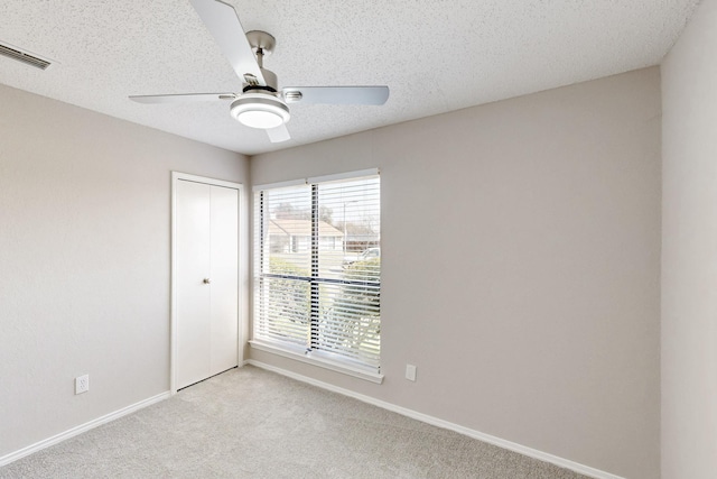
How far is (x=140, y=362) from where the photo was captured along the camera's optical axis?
2773mm

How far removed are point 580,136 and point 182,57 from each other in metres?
2.39

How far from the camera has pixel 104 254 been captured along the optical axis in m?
2.55

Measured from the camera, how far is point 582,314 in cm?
200

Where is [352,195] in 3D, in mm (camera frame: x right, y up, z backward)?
(-58, 415, -3057)

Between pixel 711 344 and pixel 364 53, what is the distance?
2.01m

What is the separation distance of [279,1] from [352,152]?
169 centimetres

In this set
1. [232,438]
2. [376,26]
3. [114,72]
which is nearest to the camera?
[376,26]

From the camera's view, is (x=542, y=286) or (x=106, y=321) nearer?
(x=542, y=286)

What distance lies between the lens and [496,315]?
2.28m

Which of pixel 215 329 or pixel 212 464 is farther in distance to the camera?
pixel 215 329

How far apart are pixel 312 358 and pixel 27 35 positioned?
9.72 ft

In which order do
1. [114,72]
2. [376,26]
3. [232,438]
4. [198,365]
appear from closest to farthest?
[376,26] → [114,72] → [232,438] → [198,365]

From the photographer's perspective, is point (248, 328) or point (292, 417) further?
point (248, 328)

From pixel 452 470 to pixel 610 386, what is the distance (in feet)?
3.55

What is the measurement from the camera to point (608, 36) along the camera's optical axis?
5.19 feet

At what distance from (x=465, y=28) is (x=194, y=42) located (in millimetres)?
1347

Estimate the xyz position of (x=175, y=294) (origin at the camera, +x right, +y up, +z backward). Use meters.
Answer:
(-1.72, -0.52, -3.03)

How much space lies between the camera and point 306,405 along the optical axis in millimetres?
2791

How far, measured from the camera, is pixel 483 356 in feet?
7.64

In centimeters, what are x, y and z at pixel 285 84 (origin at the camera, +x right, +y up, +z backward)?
(-47, 99, -206)

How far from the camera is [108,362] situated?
8.41ft

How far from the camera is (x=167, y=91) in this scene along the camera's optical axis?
212 cm
